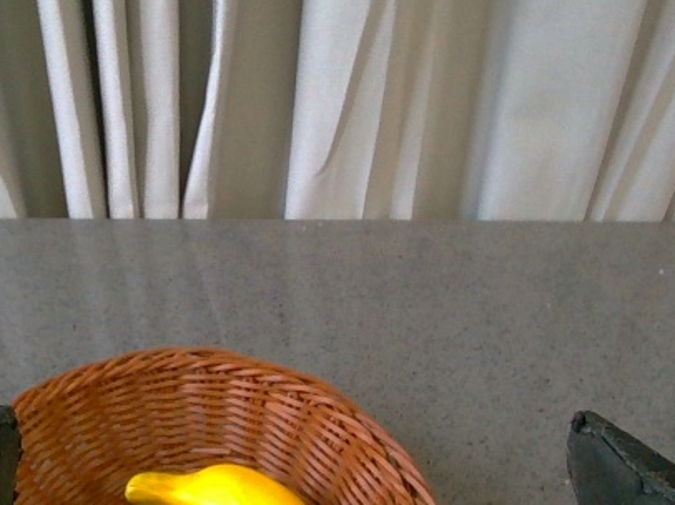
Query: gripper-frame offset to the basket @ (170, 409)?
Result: 4.8 cm to the left / 18.2 cm down / 21.3 cm forward.
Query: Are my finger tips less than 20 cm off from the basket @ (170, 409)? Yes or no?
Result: No.
